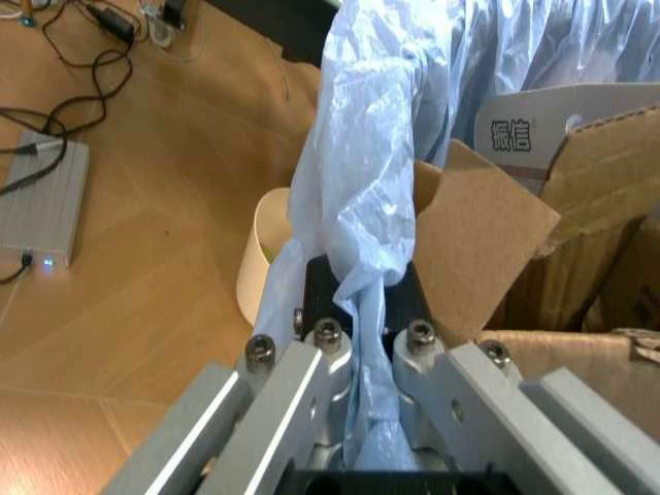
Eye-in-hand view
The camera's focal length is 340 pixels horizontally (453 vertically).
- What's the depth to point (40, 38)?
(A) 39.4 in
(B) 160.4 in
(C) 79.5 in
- A
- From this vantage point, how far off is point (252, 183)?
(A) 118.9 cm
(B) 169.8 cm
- A
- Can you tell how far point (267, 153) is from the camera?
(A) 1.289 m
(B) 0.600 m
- A
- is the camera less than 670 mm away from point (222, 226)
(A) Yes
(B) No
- B
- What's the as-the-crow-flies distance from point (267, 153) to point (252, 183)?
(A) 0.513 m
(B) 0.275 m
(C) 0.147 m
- C
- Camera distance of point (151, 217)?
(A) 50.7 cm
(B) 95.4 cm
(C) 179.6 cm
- B
